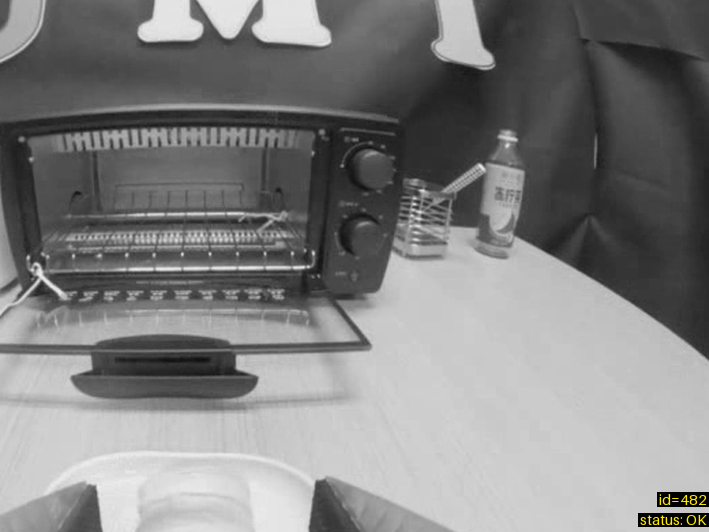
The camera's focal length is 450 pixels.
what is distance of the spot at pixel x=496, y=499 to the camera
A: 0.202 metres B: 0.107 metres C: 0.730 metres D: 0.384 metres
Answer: A: 0.202 metres
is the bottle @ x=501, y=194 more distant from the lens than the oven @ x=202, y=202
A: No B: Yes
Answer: B: Yes
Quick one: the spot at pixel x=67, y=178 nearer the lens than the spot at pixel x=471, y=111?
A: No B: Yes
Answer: B: Yes
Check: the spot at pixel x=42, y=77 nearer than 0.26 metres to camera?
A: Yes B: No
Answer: B: No
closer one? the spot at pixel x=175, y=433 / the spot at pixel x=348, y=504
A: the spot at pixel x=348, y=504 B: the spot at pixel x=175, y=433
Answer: A: the spot at pixel x=348, y=504
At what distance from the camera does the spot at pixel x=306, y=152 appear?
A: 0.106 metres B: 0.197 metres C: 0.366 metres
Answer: C: 0.366 metres
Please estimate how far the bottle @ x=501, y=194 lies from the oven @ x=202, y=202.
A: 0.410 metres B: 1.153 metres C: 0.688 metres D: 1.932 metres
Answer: A: 0.410 metres
